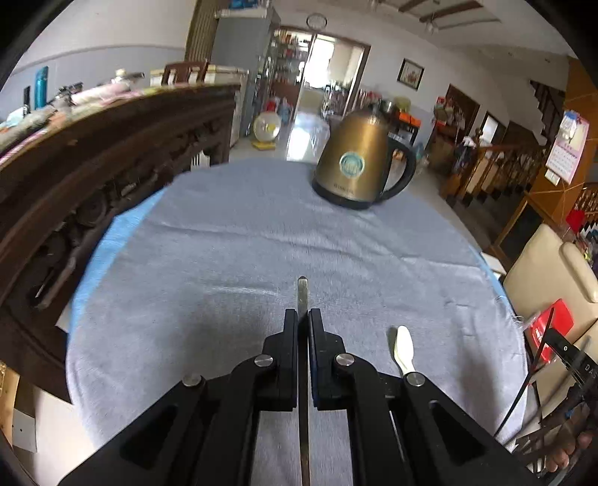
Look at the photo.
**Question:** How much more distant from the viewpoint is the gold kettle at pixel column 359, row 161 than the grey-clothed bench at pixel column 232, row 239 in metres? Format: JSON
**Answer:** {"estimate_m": 0.088}

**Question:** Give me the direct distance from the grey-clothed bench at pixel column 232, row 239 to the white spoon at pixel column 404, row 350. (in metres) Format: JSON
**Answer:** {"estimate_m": 0.289}

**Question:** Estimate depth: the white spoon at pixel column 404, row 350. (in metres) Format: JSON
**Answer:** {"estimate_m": 0.251}

